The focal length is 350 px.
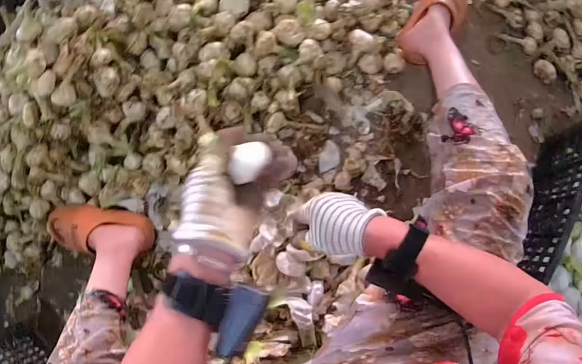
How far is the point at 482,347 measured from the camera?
34.4 centimetres

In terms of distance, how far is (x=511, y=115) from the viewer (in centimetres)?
66.8

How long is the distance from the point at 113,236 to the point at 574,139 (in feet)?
3.007

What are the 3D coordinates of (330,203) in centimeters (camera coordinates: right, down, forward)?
(4.6, 2.4, 39.4)

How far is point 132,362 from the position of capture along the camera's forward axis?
259 millimetres

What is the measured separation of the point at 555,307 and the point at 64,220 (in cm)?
79.0

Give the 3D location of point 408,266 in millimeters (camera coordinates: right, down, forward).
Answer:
(125, 88, 344)

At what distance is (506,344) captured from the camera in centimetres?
23.8

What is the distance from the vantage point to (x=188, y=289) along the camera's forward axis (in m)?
0.277

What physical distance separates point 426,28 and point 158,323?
0.691 m

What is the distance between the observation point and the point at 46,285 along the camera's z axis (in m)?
0.658

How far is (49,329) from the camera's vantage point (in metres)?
0.652

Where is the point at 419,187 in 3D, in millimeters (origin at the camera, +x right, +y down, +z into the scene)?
(251, 8, 644)

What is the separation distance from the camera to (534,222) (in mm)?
531

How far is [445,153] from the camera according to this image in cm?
47.2
